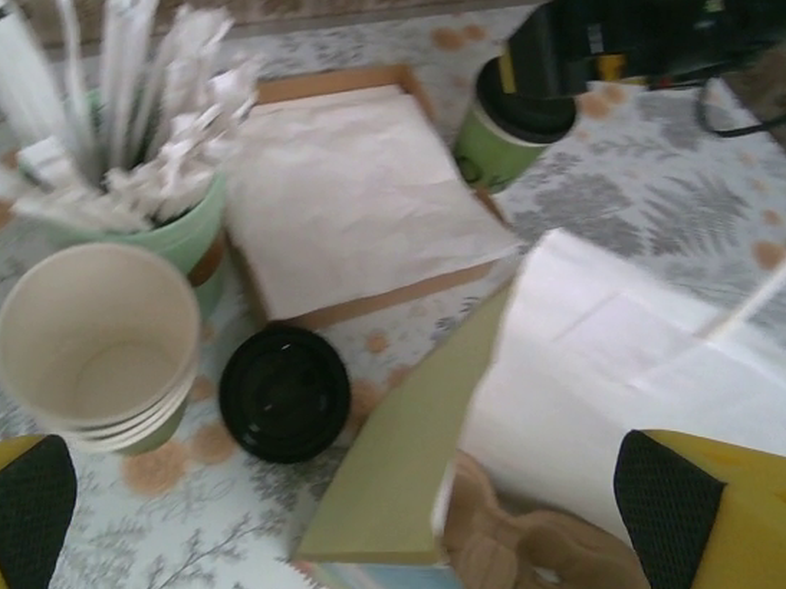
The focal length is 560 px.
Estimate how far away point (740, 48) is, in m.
0.316
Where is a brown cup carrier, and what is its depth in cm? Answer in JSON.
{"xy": [541, 553], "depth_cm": 36.2}
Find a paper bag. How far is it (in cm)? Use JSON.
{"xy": [602, 356], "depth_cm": 21.9}
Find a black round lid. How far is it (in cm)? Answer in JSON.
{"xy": [286, 390], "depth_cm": 39.1}
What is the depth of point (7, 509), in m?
0.078
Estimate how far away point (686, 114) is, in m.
0.656
